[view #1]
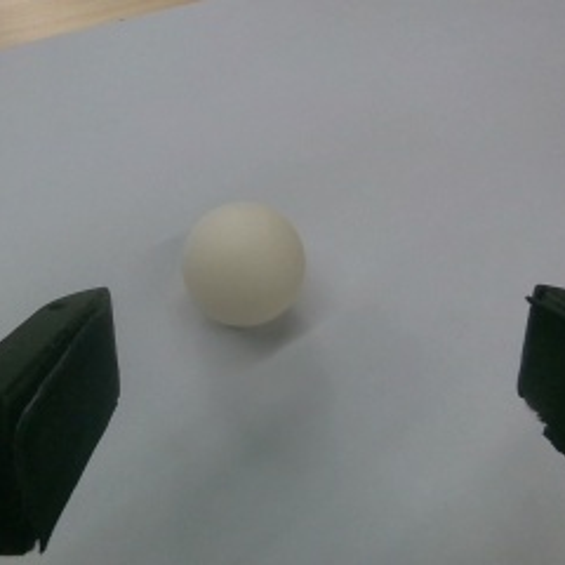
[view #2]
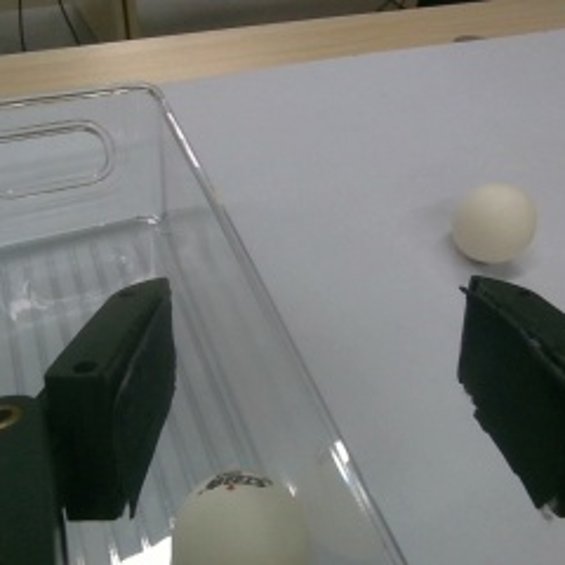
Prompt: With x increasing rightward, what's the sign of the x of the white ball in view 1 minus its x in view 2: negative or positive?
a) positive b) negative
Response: b

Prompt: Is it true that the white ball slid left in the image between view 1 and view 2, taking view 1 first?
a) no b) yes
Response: a

